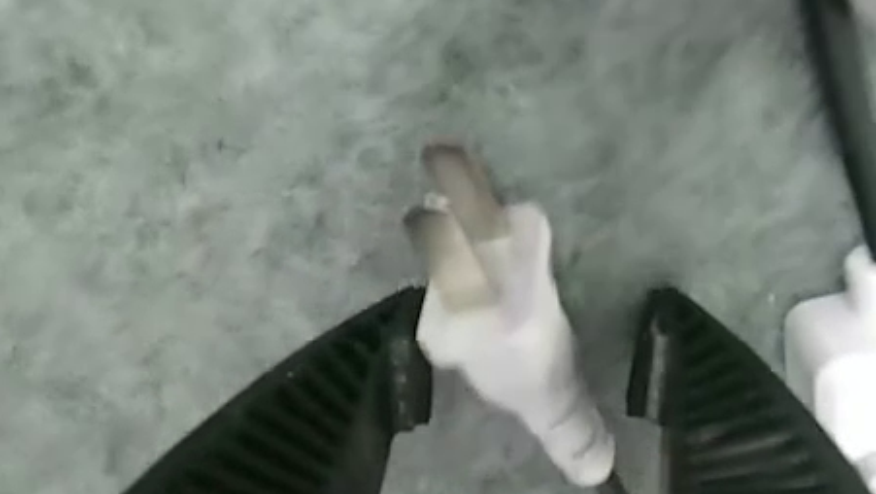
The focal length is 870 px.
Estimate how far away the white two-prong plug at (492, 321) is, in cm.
10.8
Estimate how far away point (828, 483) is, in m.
0.09
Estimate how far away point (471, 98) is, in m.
0.11
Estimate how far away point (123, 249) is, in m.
0.12
